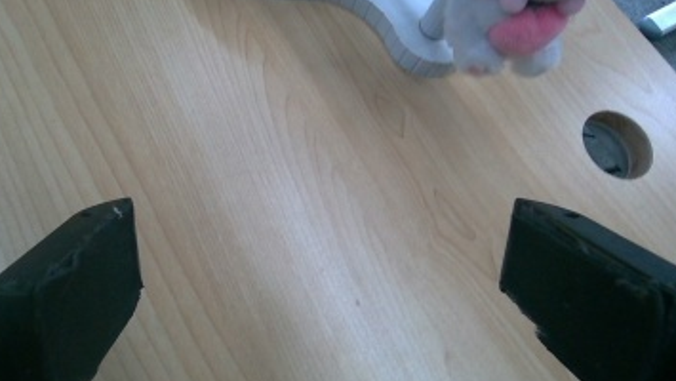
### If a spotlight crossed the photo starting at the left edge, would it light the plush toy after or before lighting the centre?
After.

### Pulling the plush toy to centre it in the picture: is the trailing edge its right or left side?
Right.

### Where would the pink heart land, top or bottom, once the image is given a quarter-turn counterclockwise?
Top.

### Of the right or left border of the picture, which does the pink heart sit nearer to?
Right.

